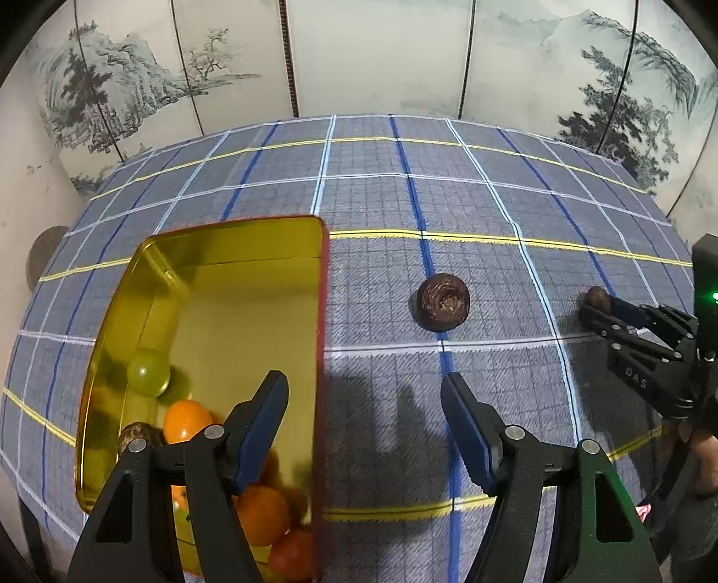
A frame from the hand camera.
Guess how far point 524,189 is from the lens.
30.7 cm.

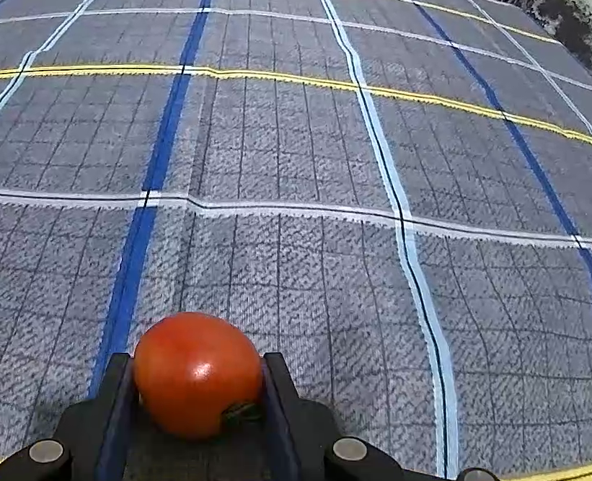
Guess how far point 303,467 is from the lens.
7.5 cm.

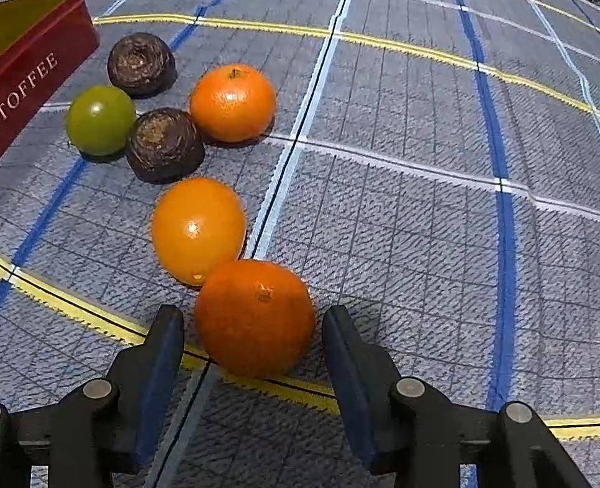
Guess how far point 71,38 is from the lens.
20.2 cm.

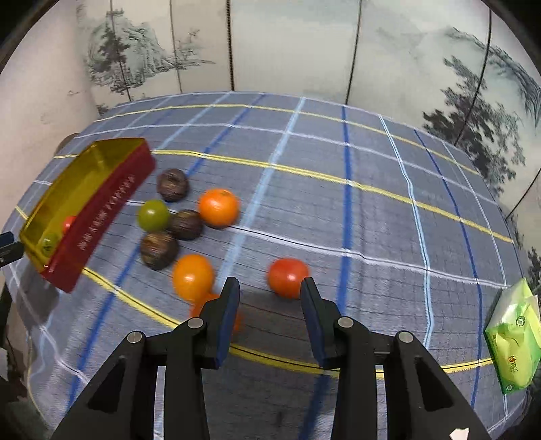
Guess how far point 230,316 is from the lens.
8.6 cm.

